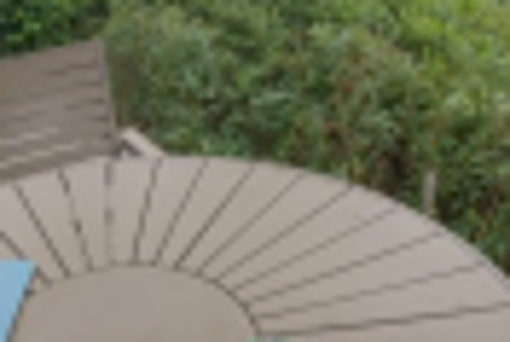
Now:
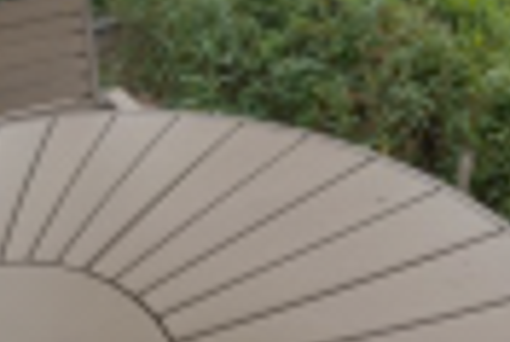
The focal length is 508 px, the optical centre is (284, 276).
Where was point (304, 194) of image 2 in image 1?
[307, 215]
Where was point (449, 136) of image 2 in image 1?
[414, 156]
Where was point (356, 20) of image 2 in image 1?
[327, 53]
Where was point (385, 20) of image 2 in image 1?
[354, 54]
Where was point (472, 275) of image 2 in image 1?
[419, 261]
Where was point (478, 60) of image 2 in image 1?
[439, 86]
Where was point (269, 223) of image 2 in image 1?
[288, 235]
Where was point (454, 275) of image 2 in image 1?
[408, 261]
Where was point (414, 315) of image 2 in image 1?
[383, 285]
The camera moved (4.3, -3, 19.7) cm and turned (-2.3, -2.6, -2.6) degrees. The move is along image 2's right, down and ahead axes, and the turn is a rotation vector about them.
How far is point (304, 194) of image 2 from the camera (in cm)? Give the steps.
Match in image 1: (307, 215)
Lens distortion: small
Without the rotation = (307, 215) rotated by (2.3, 2.6, 2.6) degrees = (334, 196)
Parallax in x = 334 - 304 = 30 px
Pixels from centre = 334 - 284 = 50 px
Depth = (focal length · move right - pixels from centre · move ahead) / parallax = (508 · 4.3 - 50 · 19.7) / 30 = (2184.4 - 985) / 30 = 1199.4 / 30 = 40.0 cm
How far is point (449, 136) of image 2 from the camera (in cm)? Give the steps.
Match in image 1: (414, 156)
Lens distortion: too large to triangulate
Depth by eye ≈ 162.7 cm
